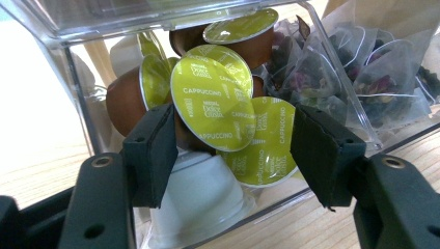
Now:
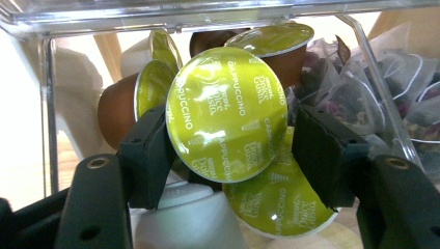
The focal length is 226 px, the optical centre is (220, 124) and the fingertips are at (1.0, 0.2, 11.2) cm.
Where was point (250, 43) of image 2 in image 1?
[225, 29]
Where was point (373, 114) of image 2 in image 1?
[331, 80]
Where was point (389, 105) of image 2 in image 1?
[340, 72]
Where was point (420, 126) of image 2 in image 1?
[366, 84]
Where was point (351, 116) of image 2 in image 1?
[314, 83]
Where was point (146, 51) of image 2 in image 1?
[135, 46]
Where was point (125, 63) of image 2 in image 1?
[115, 58]
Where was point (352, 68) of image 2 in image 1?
[312, 43]
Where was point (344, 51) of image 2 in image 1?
[304, 28]
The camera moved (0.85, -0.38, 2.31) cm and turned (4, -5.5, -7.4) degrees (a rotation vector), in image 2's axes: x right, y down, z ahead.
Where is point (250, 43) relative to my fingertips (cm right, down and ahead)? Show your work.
Same point in image 1: (225, 29)
Lens distortion: small
Without the rotation = (225, 29) rotated by (-4, 5.5, 7.4) degrees = (257, 49)
Shift in x = 257 - 250 = 7 px, too small to triangulate
Estimated depth ≈ 12.1 cm
Right of the camera = (x - centre x) · depth / focal length = (250 - 220) · 12.1 / 226 = 1.6 cm
Down from the camera = (y - centre y) · depth / focal length = (43 - 124) · 12.1 / 226 = -4.3 cm
From the fingertips = (right, down, depth) - fingertips = (1.6, -4.3, 12.1) - (1.0, 0.2, 11.2) = (0.6, -4.5, 0.9) cm
Between the fingers? no
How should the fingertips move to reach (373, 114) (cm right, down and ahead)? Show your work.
Same point in image 1: (331, 80)
Lens distortion: small
Without the rotation = (331, 80) rotated by (-4, 5.5, 7.4) degrees = (362, 111)
Shift in x = 362 - 373 = -11 px
Pixels from centre = 362 - 220 = 142 px
Depth = (focal length · move right - pixels from centre · move ahead) / shift = (226 · 0.85 - 142 · 2.31) / (-11) = (192.1 - 328.02) / (-11) = -135.92 / (-11) = 12.4 cm
Right of the camera = (x - centre x) · depth / focal length = (373 - 220) · 12.4 / 226 = 8.4 cm
Down from the camera = (y - centre y) · depth / focal length = (114 - 124) · 12.4 / 226 = -0.5 cm
From the fingertips = (right, down, depth) - fingertips = (8.4, -0.5, 12.4) - (1.0, 0.2, 11.2) = (7.4, -0.7, 1.2) cm
Between the fingers? no
